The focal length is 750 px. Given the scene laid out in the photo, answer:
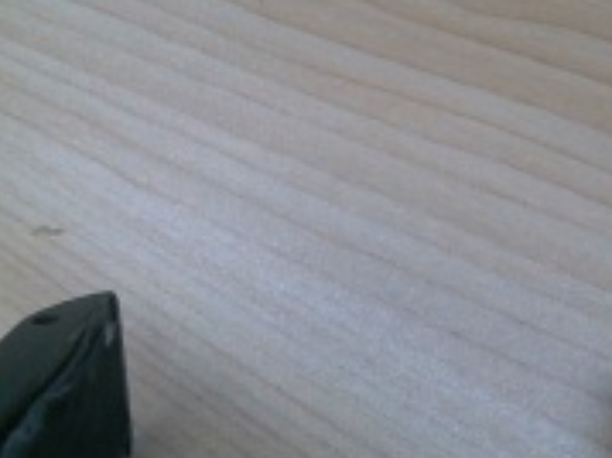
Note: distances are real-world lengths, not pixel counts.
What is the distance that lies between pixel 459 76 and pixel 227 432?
7.7cm

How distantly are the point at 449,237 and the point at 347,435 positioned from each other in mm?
37

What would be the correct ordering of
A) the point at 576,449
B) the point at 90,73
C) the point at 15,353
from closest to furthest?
1. the point at 15,353
2. the point at 576,449
3. the point at 90,73

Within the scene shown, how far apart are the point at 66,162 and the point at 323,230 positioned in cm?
4.6

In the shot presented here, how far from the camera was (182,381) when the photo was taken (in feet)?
0.35

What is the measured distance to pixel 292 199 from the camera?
124mm

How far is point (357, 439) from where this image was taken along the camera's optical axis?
101mm

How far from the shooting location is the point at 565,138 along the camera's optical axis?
0.13 meters

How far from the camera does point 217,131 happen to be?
5.21 inches

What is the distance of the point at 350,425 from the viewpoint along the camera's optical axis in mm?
102

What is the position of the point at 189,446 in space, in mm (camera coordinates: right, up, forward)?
(-16, -30, 102)

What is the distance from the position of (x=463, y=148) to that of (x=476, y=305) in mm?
31

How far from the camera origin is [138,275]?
11.7cm

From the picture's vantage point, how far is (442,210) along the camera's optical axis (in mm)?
122

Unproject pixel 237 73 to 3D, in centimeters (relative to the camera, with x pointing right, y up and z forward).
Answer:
(-1.2, 2.8, 14.0)

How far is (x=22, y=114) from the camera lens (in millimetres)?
136

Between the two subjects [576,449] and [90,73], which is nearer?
[576,449]

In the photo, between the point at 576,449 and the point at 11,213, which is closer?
the point at 576,449

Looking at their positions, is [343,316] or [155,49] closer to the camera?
[343,316]

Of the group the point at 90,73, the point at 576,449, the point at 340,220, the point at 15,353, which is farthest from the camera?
the point at 90,73

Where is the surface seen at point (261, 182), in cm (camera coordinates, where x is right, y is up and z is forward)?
(-0.7, 0.8, 12.6)

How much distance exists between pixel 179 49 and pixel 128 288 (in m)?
0.05
